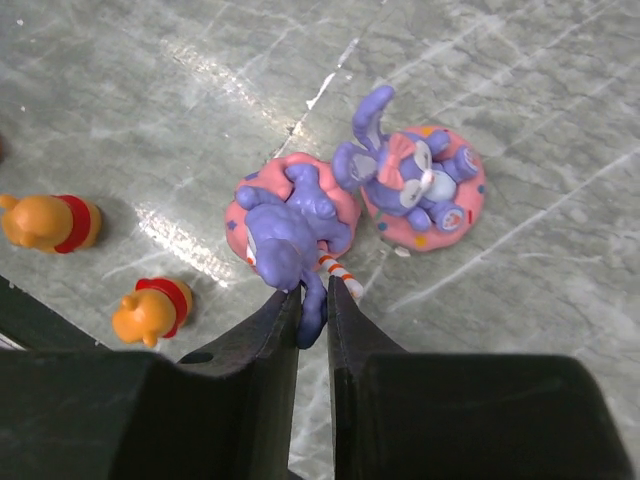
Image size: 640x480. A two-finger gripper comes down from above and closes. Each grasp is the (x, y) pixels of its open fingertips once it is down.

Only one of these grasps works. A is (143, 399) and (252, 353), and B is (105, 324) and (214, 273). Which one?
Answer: B

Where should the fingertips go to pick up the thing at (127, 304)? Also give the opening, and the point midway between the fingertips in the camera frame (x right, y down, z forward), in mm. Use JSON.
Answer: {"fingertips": [[137, 255], [187, 353]], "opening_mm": 54, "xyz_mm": [-82, 33, 194]}

